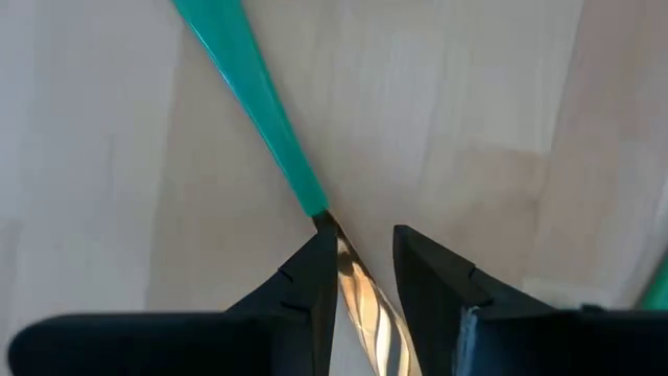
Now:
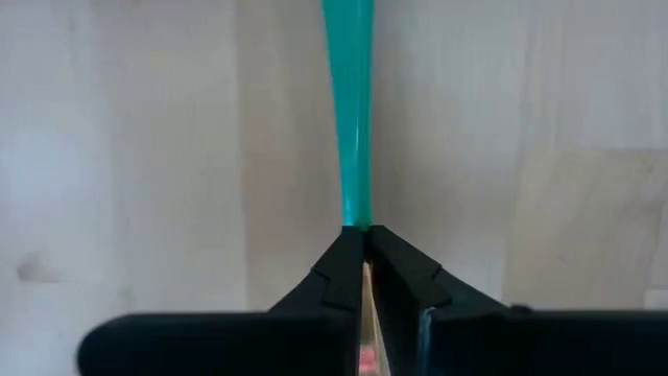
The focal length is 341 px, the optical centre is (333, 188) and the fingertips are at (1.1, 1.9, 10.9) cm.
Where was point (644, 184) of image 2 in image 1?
[527, 181]
